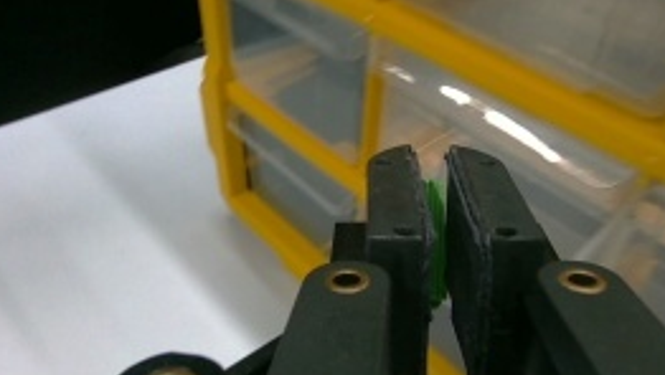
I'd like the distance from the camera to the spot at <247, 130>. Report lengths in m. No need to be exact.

Maybe 0.35 metres.

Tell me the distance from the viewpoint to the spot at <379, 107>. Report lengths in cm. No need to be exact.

The depth is 25 centimetres.

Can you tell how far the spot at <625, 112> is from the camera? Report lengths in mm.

I'd say 162 millimetres.

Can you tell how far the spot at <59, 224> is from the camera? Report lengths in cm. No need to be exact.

Its depth is about 42 centimetres.

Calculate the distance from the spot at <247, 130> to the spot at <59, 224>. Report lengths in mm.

They're about 173 millimetres apart.

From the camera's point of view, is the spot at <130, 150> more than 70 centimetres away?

No

